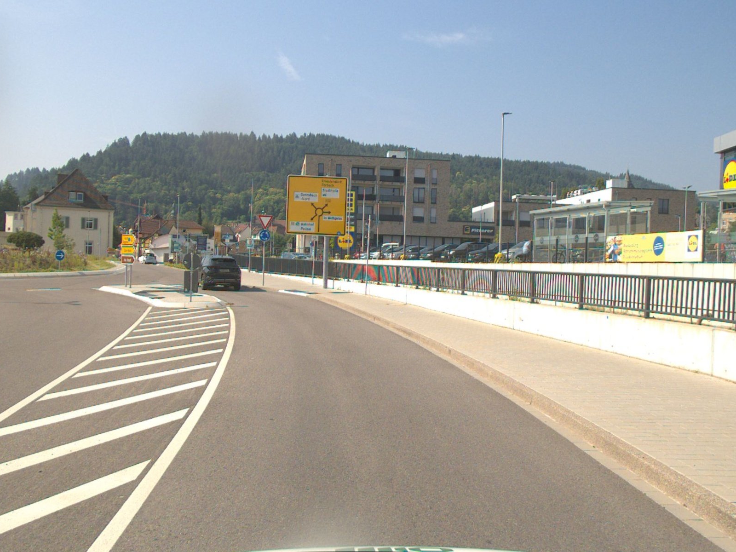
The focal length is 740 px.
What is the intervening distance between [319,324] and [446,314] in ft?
14.4

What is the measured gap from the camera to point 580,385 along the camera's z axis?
9413mm

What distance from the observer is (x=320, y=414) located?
7.86m

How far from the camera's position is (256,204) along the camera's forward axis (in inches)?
1564

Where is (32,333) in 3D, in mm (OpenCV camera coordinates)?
(-7371, 1207, 16200)

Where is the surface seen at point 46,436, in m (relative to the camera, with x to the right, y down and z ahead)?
(-2.85, 1.36, 6.54)

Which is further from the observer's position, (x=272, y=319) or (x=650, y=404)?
(x=272, y=319)

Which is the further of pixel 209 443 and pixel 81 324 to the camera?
pixel 81 324

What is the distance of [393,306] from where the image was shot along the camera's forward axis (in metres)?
25.0

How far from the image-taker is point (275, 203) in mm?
39893

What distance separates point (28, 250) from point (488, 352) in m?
41.5

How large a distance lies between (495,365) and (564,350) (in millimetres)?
2661

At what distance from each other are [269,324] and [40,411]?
1180 centimetres

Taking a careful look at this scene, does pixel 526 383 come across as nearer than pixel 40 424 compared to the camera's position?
No

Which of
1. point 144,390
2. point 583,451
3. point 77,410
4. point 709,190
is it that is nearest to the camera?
point 583,451

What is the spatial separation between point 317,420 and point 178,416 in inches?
56.0

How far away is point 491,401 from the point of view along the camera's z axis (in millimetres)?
8909

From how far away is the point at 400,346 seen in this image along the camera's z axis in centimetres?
1486

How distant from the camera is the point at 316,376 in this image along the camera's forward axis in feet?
34.9

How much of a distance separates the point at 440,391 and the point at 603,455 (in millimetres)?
3460

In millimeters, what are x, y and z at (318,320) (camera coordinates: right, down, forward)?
(-1404, 1194, 20997)

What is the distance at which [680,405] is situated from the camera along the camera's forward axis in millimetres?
8044

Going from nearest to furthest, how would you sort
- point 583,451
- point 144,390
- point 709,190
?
point 583,451 → point 144,390 → point 709,190
